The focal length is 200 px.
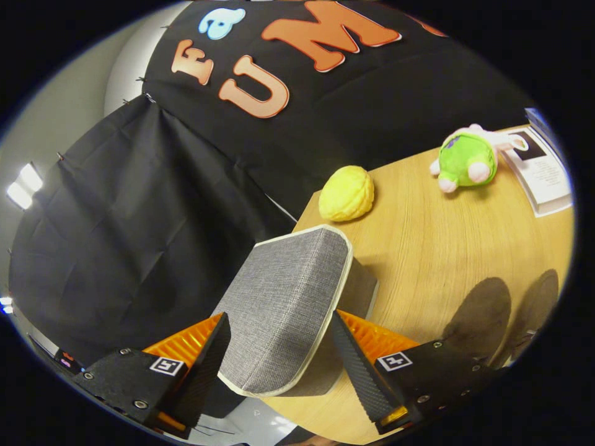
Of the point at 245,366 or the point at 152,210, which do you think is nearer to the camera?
the point at 245,366

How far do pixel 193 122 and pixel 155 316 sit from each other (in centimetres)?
117.7

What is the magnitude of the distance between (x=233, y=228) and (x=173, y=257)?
13.68 inches

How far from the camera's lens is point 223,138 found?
928 millimetres

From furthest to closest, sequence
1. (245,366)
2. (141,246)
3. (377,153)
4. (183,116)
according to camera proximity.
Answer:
(183,116)
(141,246)
(377,153)
(245,366)

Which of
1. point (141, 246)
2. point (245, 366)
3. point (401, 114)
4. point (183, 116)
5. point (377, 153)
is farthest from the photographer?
point (183, 116)

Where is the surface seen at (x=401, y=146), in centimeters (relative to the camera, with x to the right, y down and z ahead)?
(36.3, -30.3, 58.9)

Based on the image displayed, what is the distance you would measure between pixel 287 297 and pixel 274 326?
4.1cm

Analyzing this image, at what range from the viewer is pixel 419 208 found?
382 millimetres

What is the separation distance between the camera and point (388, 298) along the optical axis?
0.292 metres

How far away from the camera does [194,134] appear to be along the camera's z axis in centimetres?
91.3

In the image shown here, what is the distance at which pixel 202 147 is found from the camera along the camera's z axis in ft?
3.003

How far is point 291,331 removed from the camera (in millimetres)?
184

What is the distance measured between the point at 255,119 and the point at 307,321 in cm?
88.4

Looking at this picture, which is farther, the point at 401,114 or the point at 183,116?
the point at 183,116

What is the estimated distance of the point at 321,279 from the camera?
224mm

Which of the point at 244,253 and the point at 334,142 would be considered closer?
the point at 334,142

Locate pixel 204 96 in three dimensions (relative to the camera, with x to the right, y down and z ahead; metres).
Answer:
(-0.419, -0.705, 0.712)

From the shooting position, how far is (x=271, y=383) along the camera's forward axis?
0.489 ft

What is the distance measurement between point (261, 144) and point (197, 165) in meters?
0.359

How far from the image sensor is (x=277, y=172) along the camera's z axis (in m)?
1.003

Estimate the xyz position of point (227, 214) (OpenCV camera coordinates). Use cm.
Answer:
(-35.2, -5.5, 98.7)

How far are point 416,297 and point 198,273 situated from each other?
2.908 ft
